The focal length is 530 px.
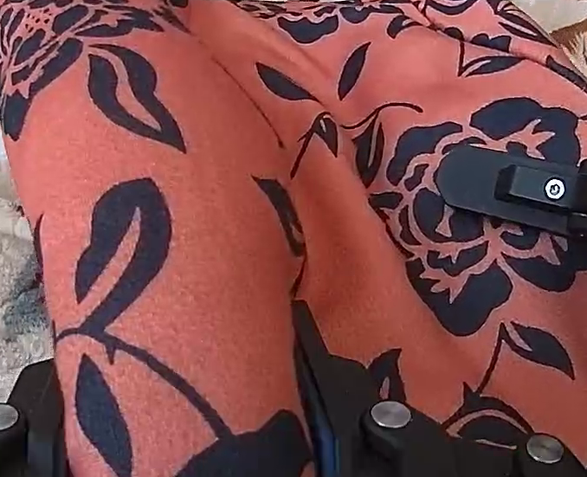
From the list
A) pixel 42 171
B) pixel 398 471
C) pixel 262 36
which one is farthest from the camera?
pixel 262 36

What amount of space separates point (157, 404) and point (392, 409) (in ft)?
0.12

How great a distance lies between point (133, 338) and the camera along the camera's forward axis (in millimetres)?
81

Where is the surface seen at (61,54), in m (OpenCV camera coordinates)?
(-0.052, -0.042, 0.107)

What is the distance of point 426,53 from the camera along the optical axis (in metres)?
0.18

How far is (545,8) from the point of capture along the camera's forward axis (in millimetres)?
470

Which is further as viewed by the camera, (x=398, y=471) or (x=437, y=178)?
(x=437, y=178)

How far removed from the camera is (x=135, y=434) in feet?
0.24

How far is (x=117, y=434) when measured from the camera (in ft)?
0.25

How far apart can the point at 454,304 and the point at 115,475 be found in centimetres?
10.3

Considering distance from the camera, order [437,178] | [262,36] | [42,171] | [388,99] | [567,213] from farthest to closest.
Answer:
1. [262,36]
2. [388,99]
3. [437,178]
4. [567,213]
5. [42,171]

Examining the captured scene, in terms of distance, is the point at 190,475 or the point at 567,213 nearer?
the point at 190,475

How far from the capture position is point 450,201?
0.483 feet

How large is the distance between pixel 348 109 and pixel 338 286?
0.07m

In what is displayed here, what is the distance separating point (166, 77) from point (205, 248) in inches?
1.62

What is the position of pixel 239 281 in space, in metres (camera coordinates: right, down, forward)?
(-0.009, 0.007, 0.090)

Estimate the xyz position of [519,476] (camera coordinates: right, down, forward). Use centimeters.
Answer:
(3.8, 3.8, 7.4)

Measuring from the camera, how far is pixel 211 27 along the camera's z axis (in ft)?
0.62

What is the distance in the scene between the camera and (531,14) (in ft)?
1.49

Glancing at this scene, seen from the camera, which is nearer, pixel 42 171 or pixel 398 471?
pixel 398 471

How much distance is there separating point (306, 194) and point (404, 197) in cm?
3.3

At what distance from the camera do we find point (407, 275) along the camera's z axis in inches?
5.87
